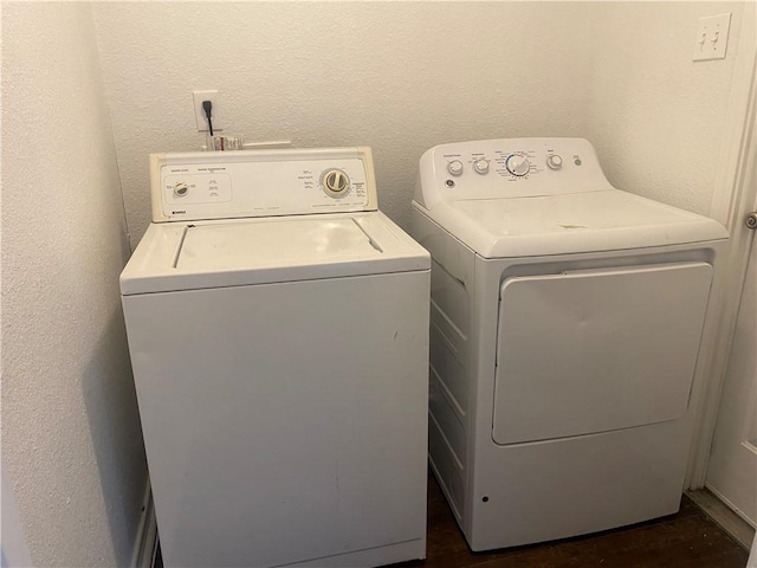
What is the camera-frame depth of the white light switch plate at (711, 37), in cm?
142.1
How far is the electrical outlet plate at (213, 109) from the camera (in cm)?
173.1
